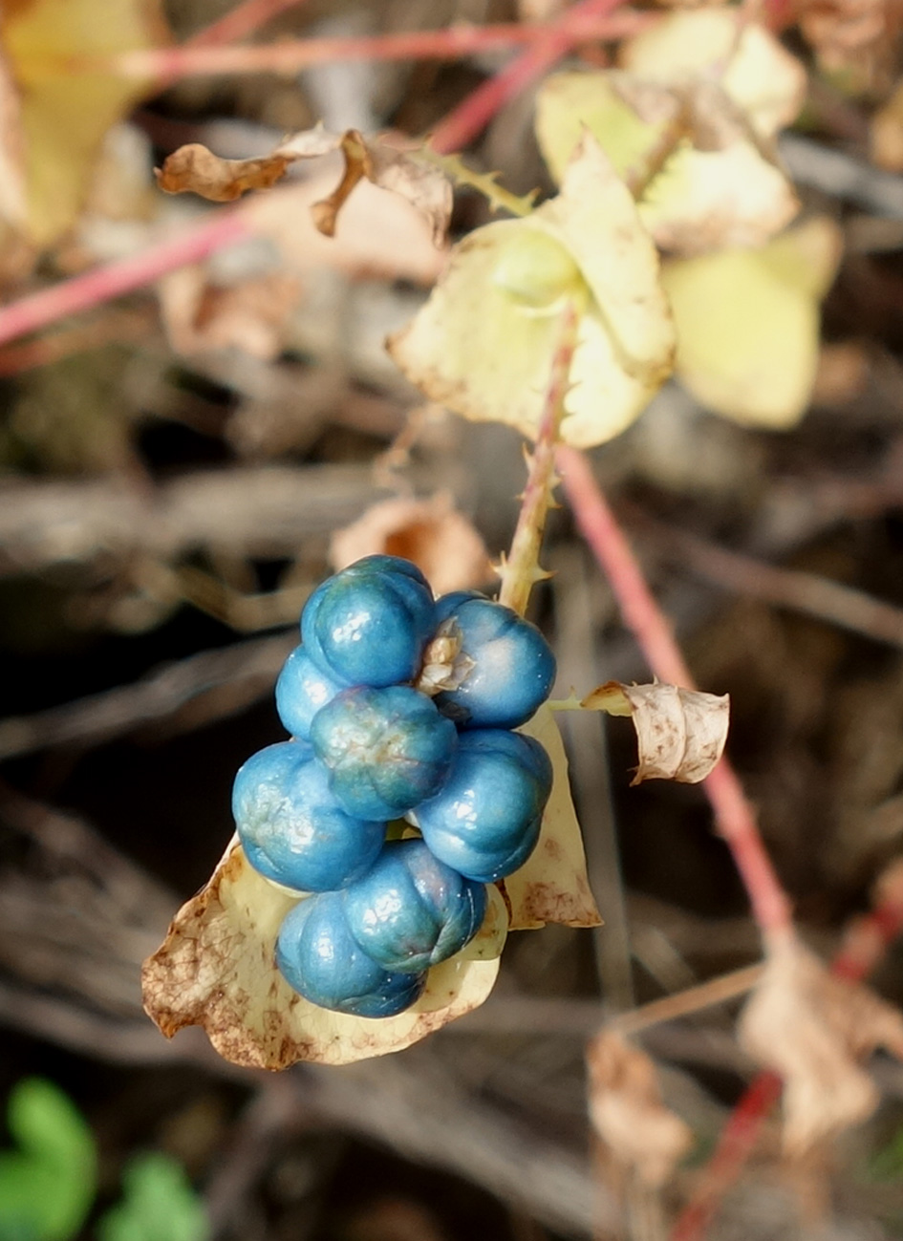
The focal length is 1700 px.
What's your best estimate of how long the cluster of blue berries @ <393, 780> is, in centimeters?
About 1.4 cm, I think.
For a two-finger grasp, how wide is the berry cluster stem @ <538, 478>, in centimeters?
0.1 cm wide.
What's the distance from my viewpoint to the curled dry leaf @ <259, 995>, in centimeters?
I'd estimate 5.8 cm.
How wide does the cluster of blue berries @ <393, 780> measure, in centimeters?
Maybe 0.9 cm.
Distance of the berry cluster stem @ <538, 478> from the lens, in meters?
It's 0.059 m away.
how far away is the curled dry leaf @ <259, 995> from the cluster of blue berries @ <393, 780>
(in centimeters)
Best guess: 1.2 cm.
